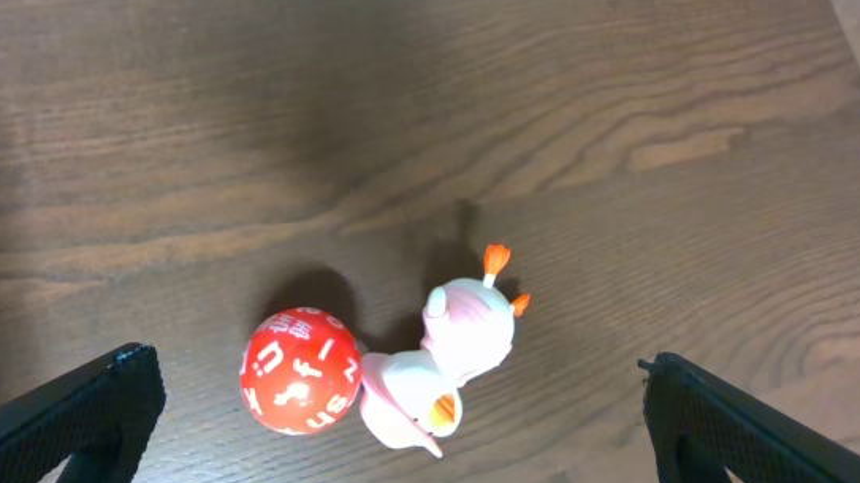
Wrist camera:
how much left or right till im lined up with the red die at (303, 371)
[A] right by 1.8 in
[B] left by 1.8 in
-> [B] left by 1.8 in
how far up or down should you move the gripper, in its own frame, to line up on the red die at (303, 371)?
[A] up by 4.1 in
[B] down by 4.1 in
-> [B] down by 4.1 in
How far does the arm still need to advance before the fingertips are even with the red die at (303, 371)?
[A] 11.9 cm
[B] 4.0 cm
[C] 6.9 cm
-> [A] 11.9 cm
